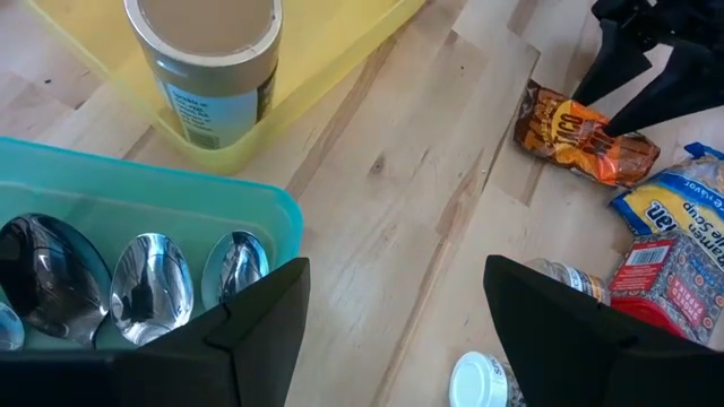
- Identify whether the end effector should move up or down in the wrist image to point at the small jar seen at (x=582, y=278).
- down
- Identify whether the end effector should move up or down in the wrist image to point at the yellow tray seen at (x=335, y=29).
- up
- What lateral offset do the fingertips have to make up to be aligned with the small jar seen at (x=582, y=278)?
- right by 14.2 centimeters
- Given the gripper's current pointing direction, how far ahead of the fingertips is the orange snack packet?
- 22.0 centimeters
- From the wrist cam's point of view, where is the orange snack packet relative to the gripper's aim, horizontally and vertically?
- right by 15.6 centimeters and up by 0.8 centimeters
- How much do the fingers need to go left or right to get in line with the yellow tray?
- left by 3.5 centimeters
